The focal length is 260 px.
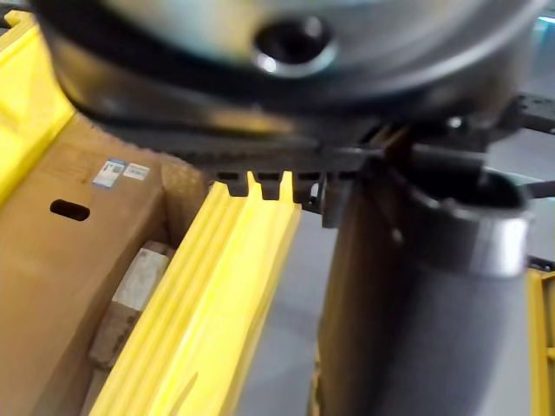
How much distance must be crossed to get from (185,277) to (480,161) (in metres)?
0.25

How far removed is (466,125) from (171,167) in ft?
1.79

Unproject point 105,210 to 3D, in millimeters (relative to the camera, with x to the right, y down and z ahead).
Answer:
(-360, -26, 511)

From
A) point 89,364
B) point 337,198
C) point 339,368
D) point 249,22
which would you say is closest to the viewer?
point 249,22

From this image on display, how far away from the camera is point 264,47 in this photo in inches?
1.61

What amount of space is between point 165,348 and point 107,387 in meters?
0.05

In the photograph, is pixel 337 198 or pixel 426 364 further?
pixel 337 198

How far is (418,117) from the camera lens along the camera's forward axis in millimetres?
47

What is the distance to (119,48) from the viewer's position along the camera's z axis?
4.0 centimetres

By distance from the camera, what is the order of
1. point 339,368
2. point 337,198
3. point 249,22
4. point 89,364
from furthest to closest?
point 89,364 → point 337,198 → point 339,368 → point 249,22

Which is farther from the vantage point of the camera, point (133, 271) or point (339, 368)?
point (133, 271)

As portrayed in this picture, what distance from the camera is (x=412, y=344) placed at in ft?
0.16

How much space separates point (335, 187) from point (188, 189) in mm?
474

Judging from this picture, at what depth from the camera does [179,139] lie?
0.05m

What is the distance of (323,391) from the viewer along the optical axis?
71 mm

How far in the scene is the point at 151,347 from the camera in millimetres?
226

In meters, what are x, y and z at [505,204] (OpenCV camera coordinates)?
(0.038, -0.003, 0.045)

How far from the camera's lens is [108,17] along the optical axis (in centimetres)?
3.8

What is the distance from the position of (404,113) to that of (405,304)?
0.112 feet

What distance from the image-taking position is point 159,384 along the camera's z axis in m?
0.22

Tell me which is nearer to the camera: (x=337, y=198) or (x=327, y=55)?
(x=327, y=55)

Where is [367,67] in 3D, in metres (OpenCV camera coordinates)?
(0.012, -0.025, 0.041)
